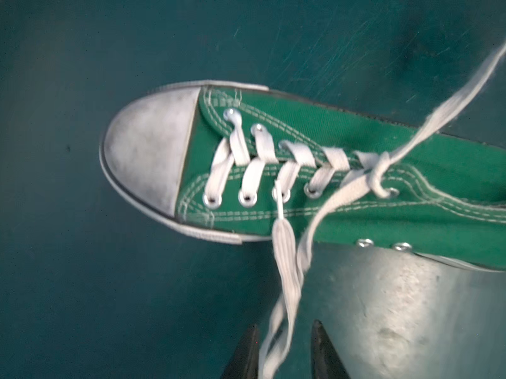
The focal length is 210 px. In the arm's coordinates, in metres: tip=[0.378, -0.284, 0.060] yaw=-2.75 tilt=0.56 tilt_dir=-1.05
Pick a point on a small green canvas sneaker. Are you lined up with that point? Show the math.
Small green canvas sneaker: at (240, 162)
Going straight down, the gripper lands at: (284, 309)
Error right in the picture: about -0.021 m
Error up in the picture: about 0.072 m
Picture right, in the arm's axes = (cos(yaw), sin(yaw)) = (cos(-2.75), sin(-2.75)) = (-0.924, -0.382)
Picture up, in the arm's axes = (-sin(yaw), cos(yaw)) = (0.382, -0.924)
Move = error right * picture right + error up * picture up = -0.021 * (-0.924, -0.382) + 0.072 * (0.382, -0.924) = (0.047, -0.059) m
New position = tip + move = (0.378, -0.284) + (0.047, -0.059) = (0.425, -0.343) m
Length of the move = sqrt(0.047^2 + (-0.059)^2) = 0.075 m
Lined up (within 0.02 m)? 0.075 >= 0.02, so no
